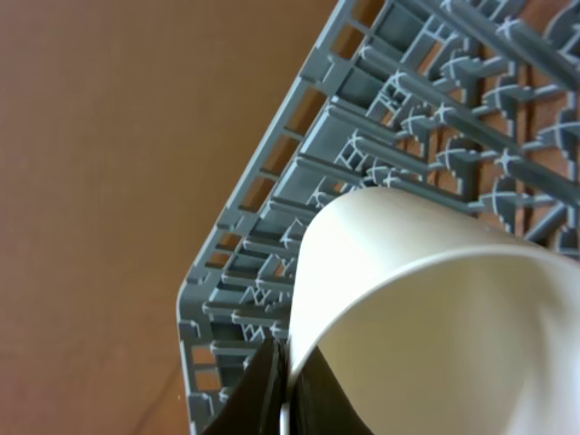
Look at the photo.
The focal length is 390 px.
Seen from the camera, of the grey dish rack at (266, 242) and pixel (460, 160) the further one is the grey dish rack at (266, 242).
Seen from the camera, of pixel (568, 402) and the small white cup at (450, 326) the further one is the small white cup at (450, 326).
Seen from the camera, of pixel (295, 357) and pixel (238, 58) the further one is pixel (238, 58).
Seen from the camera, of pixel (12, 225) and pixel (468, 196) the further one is pixel (12, 225).
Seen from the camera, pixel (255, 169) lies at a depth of 41cm.
